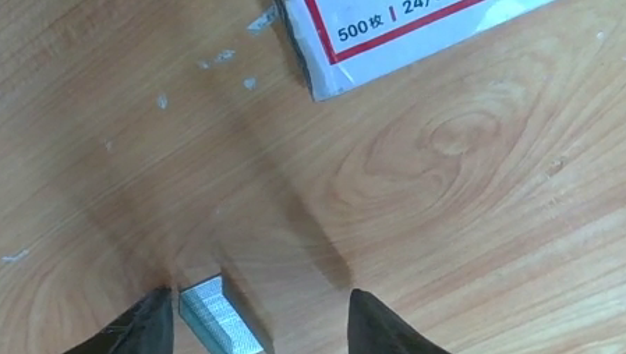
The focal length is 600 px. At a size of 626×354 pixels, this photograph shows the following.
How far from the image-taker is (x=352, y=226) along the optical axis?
0.14 m

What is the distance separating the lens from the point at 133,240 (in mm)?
137

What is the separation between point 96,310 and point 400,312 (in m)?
0.08

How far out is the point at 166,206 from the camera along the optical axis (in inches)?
5.30

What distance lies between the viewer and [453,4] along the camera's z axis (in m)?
0.11

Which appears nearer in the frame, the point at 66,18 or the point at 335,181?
the point at 66,18

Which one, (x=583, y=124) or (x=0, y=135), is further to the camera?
(x=583, y=124)

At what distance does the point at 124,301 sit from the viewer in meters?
0.14

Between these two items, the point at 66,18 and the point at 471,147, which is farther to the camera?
the point at 471,147

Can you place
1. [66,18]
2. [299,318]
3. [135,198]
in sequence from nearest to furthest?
[66,18] < [135,198] < [299,318]

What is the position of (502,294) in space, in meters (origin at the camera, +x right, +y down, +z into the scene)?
(0.050, 0.032, 0.164)

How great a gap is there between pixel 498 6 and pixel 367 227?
0.06 m

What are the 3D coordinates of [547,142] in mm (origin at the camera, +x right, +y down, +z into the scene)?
(53, -7, 142)

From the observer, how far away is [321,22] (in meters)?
0.11

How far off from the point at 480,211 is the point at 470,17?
0.05 m

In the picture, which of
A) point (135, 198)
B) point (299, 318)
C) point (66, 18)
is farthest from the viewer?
point (299, 318)

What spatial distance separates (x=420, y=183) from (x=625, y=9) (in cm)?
5.3

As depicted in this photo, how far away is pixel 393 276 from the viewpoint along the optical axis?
15.5 centimetres

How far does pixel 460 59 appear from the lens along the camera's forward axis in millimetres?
129

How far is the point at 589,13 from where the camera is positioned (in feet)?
0.42

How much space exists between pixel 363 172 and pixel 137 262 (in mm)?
57

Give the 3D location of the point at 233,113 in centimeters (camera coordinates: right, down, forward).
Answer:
(-1.7, -1.3, 12.7)

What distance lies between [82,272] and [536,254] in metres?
0.11
